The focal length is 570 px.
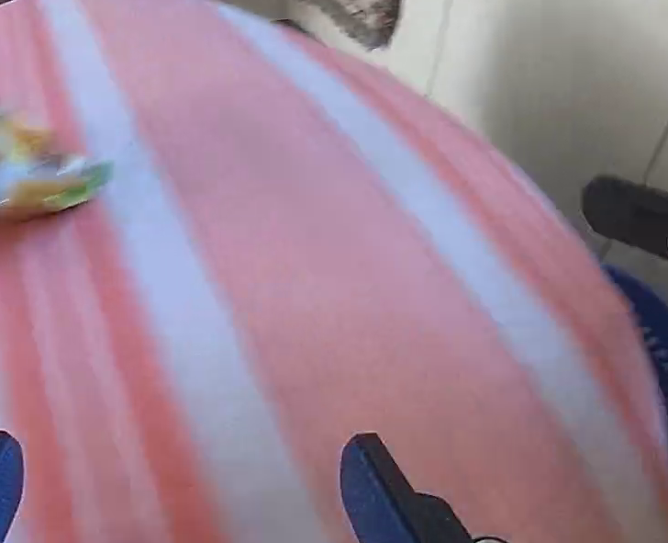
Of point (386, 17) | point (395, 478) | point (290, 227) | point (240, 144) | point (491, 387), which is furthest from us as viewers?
point (386, 17)

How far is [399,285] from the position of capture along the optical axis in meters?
0.202

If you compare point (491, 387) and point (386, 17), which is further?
point (386, 17)

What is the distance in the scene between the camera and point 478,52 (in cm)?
83.6

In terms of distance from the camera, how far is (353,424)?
163 mm

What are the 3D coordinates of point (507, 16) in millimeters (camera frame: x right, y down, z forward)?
(280, -368, 757)

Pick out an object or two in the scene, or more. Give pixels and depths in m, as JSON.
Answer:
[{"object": "pink-striped tablecloth", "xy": [189, 295], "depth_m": 0.184}]

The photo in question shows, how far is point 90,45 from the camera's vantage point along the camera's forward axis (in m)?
0.291

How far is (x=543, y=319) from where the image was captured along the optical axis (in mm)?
204

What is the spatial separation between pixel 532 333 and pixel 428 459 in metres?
0.067

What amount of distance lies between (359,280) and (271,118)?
0.333ft

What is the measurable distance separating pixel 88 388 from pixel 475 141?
21.7 cm

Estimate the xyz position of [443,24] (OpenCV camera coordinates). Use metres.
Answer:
(0.203, -0.402, 0.868)

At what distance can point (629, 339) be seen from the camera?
8.20 inches

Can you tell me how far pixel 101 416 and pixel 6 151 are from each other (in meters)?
0.090

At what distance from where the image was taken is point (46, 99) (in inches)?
9.92

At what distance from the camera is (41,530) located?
0.121 meters

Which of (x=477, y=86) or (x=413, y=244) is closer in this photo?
(x=413, y=244)
